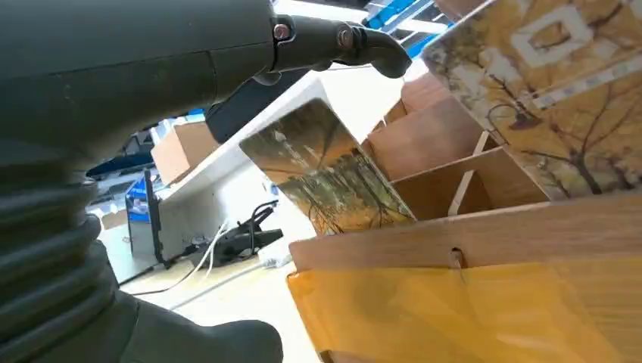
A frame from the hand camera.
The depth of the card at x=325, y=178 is 0.115 meters.
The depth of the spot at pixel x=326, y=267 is 0.142 meters.
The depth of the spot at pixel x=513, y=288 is 0.084 meters.
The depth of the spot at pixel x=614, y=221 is 0.066 meters.
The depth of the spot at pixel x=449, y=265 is 0.097 meters.
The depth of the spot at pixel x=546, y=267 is 0.077 meters.
